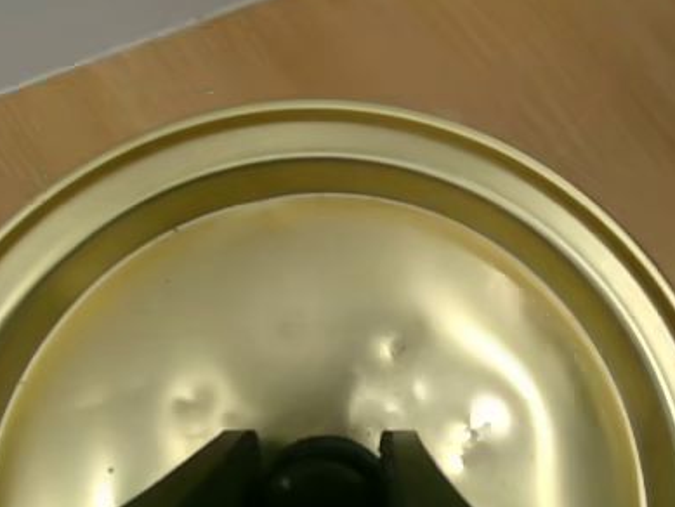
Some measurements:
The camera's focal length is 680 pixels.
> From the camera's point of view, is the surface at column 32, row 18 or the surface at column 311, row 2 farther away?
the surface at column 311, row 2
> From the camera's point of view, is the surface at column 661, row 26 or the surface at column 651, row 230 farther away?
the surface at column 661, row 26
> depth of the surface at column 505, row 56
14.5 inches
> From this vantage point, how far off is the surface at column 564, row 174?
13.4 inches
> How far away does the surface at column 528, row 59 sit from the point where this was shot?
14.5 inches
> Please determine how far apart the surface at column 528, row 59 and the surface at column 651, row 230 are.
4.5 inches
